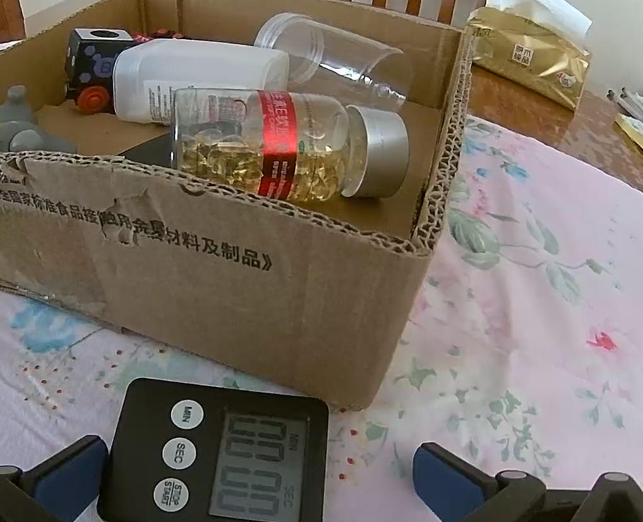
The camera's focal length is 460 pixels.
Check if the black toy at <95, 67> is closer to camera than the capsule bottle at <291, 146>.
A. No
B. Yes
A. No

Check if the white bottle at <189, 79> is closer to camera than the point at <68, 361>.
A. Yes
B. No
B. No

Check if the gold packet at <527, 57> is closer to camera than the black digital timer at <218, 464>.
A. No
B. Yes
A. No

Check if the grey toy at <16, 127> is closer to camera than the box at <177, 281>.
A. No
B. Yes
A. No

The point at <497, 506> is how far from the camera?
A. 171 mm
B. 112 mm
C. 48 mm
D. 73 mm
D. 73 mm

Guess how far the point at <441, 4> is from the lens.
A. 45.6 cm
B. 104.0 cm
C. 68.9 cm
B. 104.0 cm

